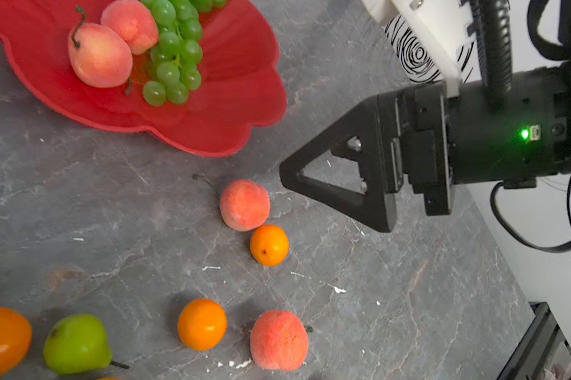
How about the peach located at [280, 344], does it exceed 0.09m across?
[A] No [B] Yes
[A] No
